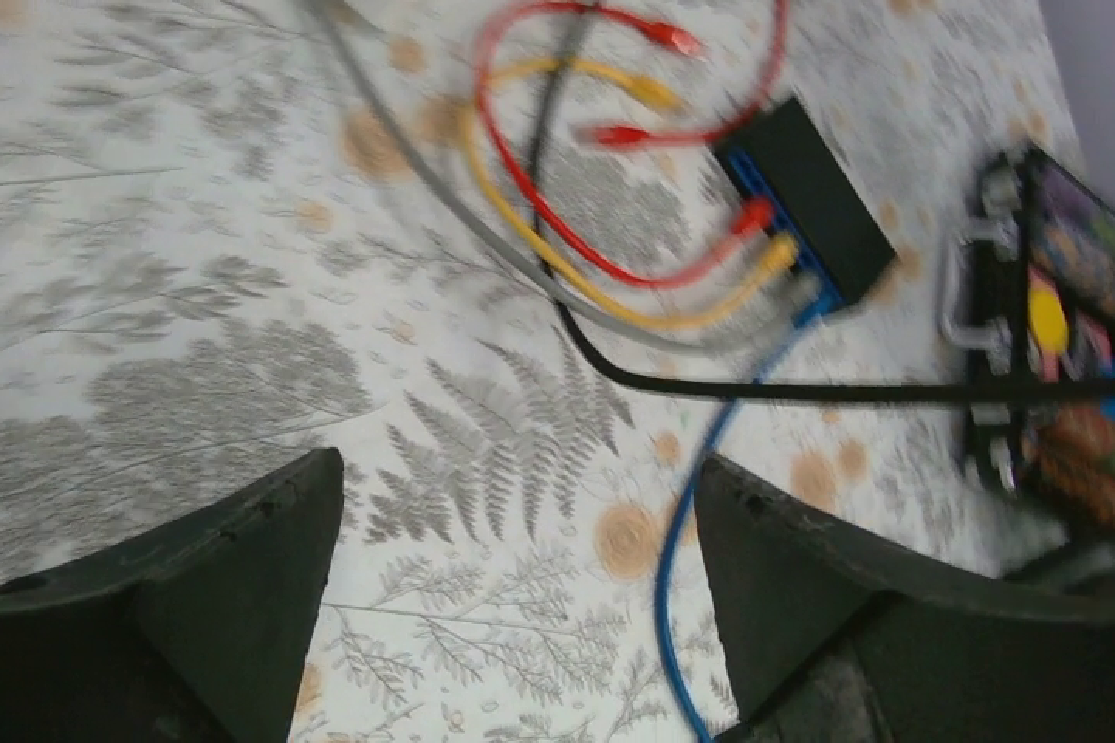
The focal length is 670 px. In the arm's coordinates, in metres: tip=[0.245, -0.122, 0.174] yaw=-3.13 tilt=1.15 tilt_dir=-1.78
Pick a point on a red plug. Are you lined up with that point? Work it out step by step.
Red plug: pixel (660, 31)
Where the gripper would land if lowered straight down: (351, 496)
Gap right in the picture ≈ 0.176 m
Gap up in the picture ≈ 0.297 m
Picture right, in the arm's axes = (cos(yaw), sin(yaw)) = (cos(-3.13), sin(-3.13)) = (-1.000, -0.012)
Picture up, in the arm's axes = (-sin(yaw), cos(yaw)) = (0.012, -1.000)
Move = gap right × picture right + gap up × picture up = 0.176 × (-1.000, -0.012) + 0.297 × (0.012, -1.000) = (-0.172, -0.299) m
Target = tip + move = (0.245, -0.122) + (-0.172, -0.299) = (0.073, -0.421) m
Distance to move = √((-0.172)² + (-0.299)²) = 0.345 m
Lined up (within 0.02 m)? 0.345 ≥ 0.02, so no
